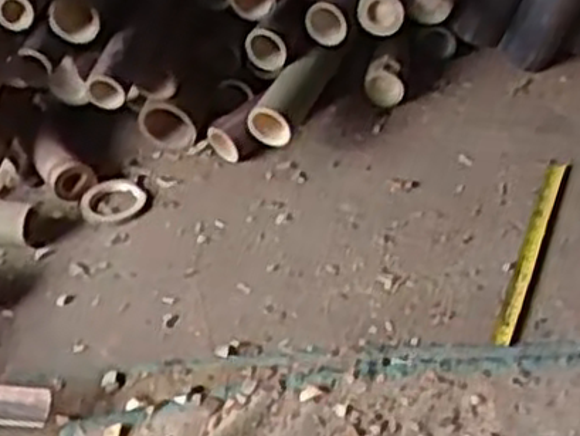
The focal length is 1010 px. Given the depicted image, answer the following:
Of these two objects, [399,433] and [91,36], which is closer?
[399,433]

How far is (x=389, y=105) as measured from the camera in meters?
1.283

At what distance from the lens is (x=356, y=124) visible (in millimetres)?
1264

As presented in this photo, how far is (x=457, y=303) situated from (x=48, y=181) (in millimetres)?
505

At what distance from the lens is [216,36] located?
122.2cm

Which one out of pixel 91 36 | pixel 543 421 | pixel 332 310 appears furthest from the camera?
pixel 91 36

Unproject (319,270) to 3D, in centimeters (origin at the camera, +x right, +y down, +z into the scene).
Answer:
(3.2, 5.6, 108.4)

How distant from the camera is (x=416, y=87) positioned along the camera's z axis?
1.281m

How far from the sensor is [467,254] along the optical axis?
3.523 feet

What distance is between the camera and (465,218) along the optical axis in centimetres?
111.6

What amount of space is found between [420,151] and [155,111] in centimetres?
32.6

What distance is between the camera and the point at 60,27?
114.8 centimetres

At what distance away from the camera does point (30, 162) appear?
49.10 inches

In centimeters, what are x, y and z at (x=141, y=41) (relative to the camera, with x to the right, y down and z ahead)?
(-17.3, -20.5, 119.8)

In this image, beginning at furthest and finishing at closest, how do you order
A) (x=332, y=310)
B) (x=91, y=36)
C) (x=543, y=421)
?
(x=91, y=36)
(x=332, y=310)
(x=543, y=421)

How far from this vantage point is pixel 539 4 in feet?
4.128

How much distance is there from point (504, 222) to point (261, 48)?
1.179 ft

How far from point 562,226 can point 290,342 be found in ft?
1.075

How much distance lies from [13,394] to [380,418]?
1.100ft

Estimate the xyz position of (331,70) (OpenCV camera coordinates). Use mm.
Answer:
(51, -181, 1239)

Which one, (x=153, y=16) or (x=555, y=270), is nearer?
(x=555, y=270)

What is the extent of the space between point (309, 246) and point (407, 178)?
154 mm
